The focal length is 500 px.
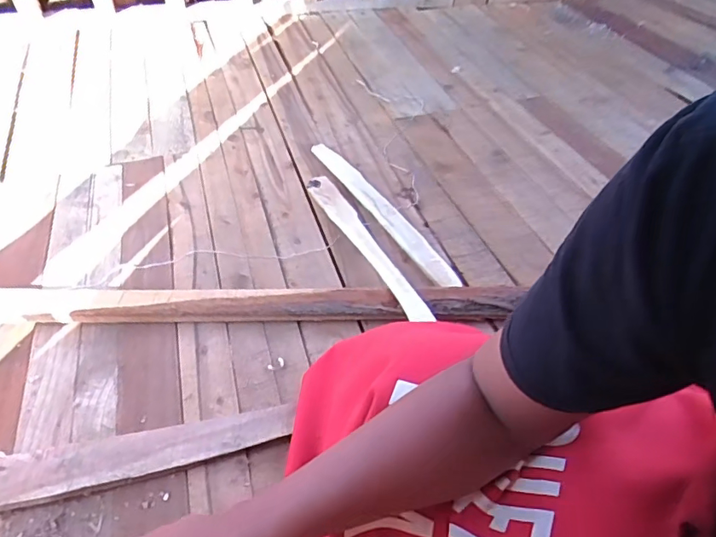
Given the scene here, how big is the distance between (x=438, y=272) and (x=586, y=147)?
540 millimetres

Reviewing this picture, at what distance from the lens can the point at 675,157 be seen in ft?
0.750

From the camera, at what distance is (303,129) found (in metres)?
1.154

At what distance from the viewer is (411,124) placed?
3.788 ft

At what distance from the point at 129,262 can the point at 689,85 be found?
4.458 feet

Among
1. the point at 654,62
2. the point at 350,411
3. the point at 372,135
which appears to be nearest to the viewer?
the point at 350,411

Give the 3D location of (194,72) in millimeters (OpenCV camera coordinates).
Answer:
(-441, -531, 1352)

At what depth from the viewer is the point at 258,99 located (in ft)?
3.957

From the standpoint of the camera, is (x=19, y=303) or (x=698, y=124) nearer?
(x=698, y=124)

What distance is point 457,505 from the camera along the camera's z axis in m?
0.418

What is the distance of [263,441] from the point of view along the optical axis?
60.1cm

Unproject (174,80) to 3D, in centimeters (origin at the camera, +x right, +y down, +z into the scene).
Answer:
(-47.3, -48.4, 128.7)

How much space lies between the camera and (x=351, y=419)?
505 millimetres

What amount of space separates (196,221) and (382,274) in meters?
0.373

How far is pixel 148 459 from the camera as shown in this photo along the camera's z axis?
1.923ft

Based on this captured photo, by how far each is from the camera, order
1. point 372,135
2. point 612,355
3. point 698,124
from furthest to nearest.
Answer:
point 372,135, point 612,355, point 698,124

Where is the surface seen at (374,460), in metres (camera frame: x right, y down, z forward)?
(0.012, 0.144, 0.375)

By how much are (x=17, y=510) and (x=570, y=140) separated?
1.159 metres

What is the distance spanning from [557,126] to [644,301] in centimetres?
101.0

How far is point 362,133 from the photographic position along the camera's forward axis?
3.733 ft

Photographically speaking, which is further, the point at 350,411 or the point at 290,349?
the point at 290,349

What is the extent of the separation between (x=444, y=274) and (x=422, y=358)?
310 millimetres

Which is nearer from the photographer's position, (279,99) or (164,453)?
(164,453)
